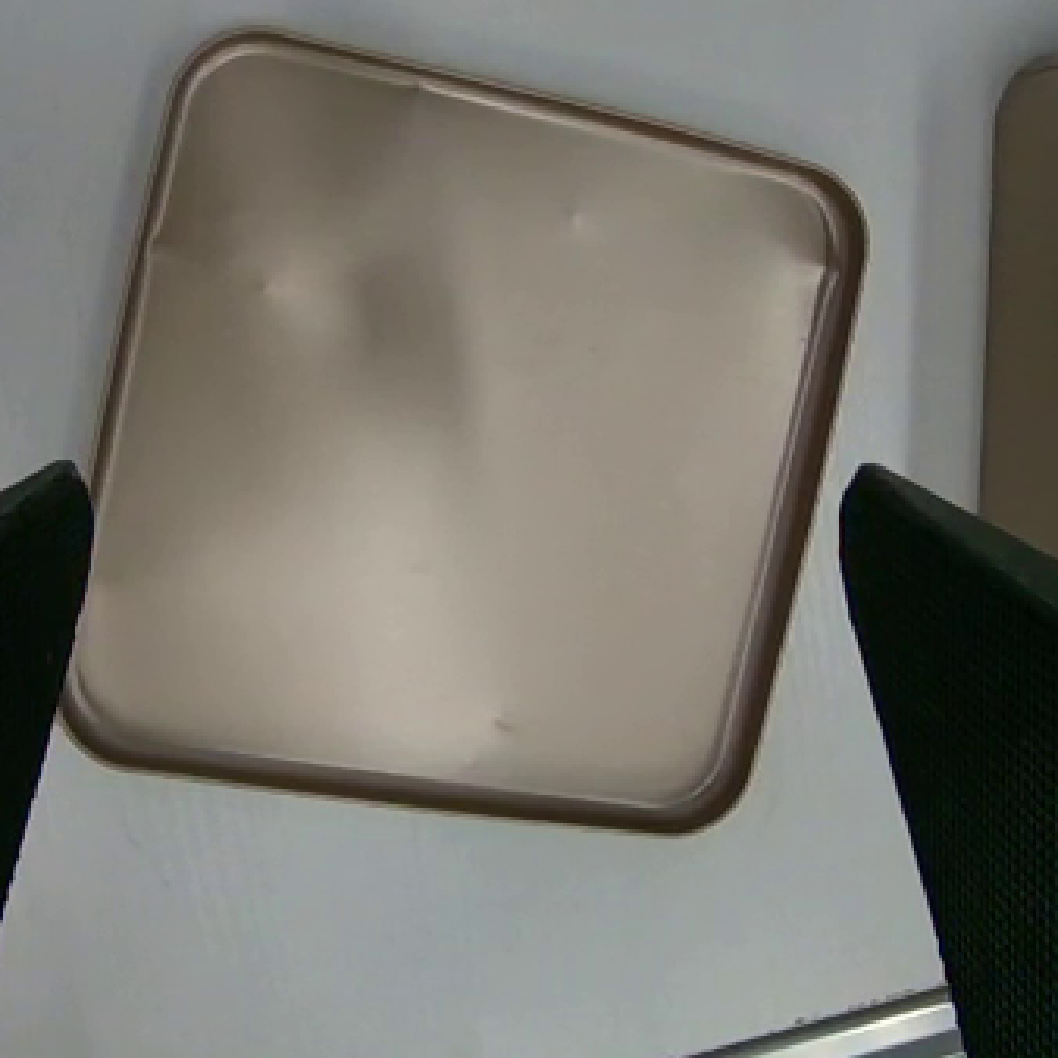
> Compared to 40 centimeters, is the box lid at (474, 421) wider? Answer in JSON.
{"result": false}
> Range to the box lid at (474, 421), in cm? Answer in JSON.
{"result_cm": 32.2}
